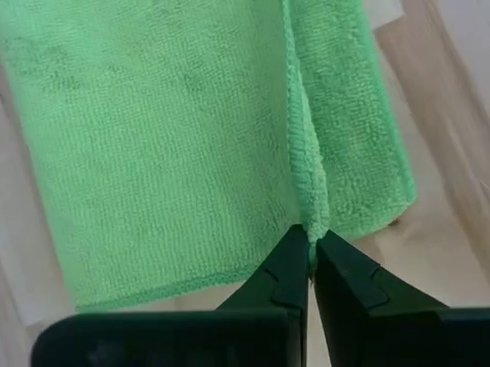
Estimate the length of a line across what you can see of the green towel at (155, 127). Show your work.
Real size ≈ 15.5 cm
Edges: (33, 163), (376, 64)
Apparent size = √((376 − 33)² + (163 − 64)²) = 357 px
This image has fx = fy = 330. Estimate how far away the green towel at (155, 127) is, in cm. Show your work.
Distance from the camera = focal length × real size ÷ apparent size = 330 × 15.5 ÷ 357 = 14.3 cm
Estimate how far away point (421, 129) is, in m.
0.129
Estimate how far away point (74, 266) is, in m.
0.146
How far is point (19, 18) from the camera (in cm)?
14.8
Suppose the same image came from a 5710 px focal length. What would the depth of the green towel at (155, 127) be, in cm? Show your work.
Distance from the camera = focal length × real size ÷ apparent size = 5710 × 15.5 ÷ 357 = 247.9 cm
